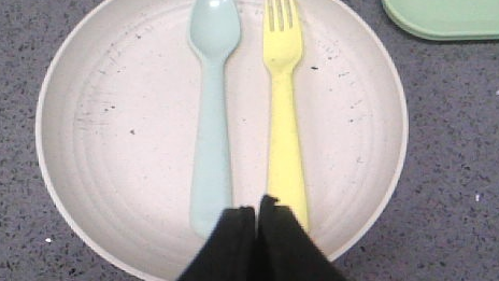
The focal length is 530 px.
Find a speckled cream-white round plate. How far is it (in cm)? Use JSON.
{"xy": [117, 106], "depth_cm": 30.9}
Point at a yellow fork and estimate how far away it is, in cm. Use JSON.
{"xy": [282, 30], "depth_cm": 32.7}
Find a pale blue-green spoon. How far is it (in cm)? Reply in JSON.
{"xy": [215, 24], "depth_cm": 32.7}
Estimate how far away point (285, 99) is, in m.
0.306
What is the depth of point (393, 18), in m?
0.338
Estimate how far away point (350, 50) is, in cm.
32.2
